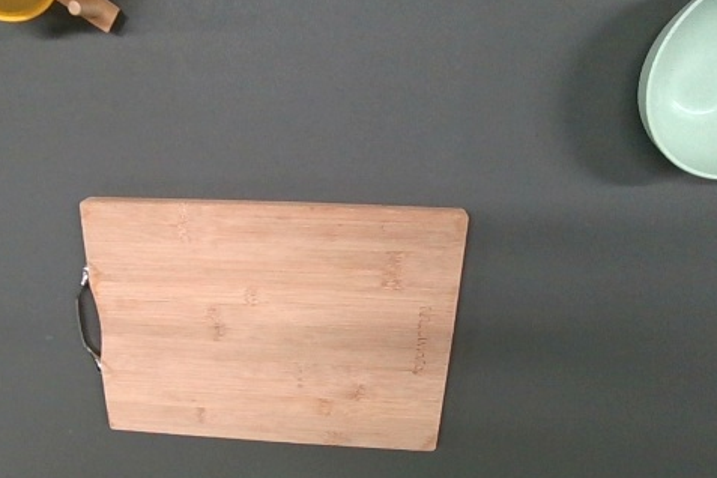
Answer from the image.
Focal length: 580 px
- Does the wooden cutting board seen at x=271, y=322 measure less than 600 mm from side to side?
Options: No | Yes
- Yes
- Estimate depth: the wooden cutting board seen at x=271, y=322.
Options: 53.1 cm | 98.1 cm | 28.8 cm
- 53.1 cm
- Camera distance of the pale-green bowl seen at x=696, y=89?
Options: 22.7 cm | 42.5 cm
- 42.5 cm
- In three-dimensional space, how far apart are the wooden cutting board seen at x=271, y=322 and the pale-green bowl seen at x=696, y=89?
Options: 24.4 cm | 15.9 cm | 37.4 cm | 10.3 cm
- 37.4 cm
